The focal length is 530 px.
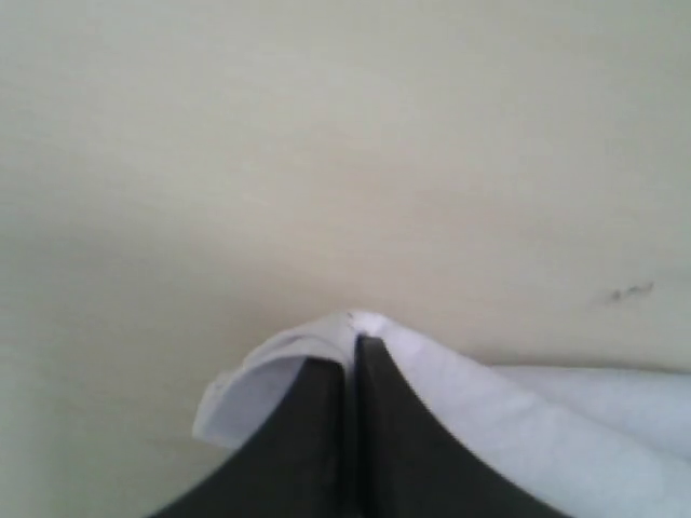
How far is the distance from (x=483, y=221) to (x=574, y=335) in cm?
4.7

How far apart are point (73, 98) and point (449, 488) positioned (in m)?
0.159

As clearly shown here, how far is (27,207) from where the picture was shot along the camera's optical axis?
16.6cm

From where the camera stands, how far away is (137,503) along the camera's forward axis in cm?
16.5

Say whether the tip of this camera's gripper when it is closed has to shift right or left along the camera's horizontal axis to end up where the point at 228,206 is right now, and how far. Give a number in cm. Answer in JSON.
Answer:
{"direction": "left", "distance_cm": 3.8}

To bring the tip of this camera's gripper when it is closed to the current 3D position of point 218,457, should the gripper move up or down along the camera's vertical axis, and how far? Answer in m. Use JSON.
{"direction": "down", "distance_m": 0.037}

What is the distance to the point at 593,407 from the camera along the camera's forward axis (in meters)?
0.165

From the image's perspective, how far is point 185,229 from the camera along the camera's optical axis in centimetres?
16.8

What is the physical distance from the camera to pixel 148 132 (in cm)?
16.8

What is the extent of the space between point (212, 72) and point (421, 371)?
0.114 metres

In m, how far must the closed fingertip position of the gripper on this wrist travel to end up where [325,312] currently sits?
0.050

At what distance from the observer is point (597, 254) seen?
173 millimetres

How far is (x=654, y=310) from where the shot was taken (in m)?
0.173

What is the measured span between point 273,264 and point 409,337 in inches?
1.90

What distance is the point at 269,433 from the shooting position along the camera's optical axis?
7.9 cm

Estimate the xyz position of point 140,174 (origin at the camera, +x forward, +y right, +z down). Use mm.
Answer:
(168, -64, -19)

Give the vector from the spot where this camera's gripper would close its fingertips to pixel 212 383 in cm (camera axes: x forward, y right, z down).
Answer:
(4.3, -4.2, 1.4)

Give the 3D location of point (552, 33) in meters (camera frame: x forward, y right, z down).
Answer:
(0.173, 0.067, -0.065)

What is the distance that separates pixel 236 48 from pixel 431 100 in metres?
0.064

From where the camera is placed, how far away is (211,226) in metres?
0.168

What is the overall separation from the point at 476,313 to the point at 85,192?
0.422 ft

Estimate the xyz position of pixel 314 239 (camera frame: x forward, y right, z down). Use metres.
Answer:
(0.169, -0.009, 0.001)
